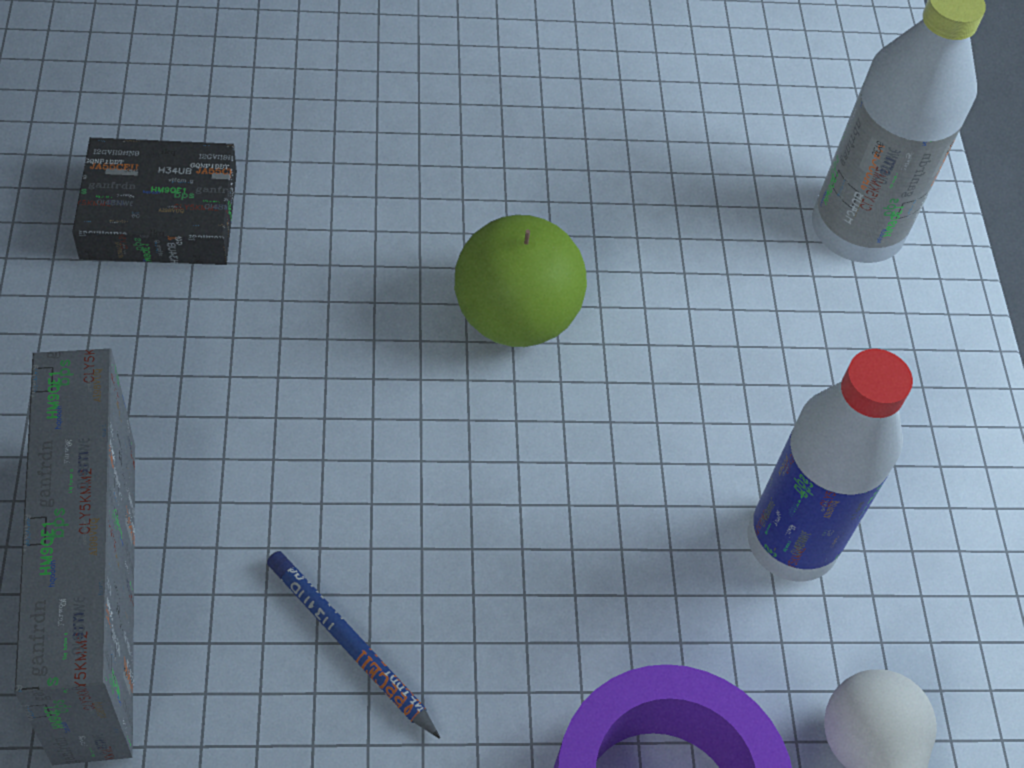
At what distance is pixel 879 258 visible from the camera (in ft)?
3.047

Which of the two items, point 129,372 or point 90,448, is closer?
point 90,448

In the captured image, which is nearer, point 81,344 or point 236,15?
point 81,344

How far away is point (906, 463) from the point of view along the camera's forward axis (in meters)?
0.852

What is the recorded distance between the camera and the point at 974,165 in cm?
181.7

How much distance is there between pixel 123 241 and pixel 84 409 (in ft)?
0.591

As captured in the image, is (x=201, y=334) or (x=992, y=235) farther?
(x=992, y=235)

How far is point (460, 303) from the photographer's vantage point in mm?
845

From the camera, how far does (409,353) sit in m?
0.864

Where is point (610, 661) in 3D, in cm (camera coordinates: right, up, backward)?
(5.1, -14.4, -77.0)

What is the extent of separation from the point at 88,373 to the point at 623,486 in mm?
294

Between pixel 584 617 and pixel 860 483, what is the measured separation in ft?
0.538

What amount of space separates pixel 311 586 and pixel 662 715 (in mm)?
191

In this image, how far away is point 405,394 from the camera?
848 mm

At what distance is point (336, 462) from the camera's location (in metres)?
0.820

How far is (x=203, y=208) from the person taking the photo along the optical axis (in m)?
0.874

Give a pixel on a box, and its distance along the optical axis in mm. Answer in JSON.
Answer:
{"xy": [78, 560], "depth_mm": 671}

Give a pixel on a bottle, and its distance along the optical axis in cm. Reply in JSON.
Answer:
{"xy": [899, 134], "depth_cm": 83.7}

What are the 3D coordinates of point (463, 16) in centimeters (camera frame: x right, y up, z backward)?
(-3.3, 25.2, -101.9)
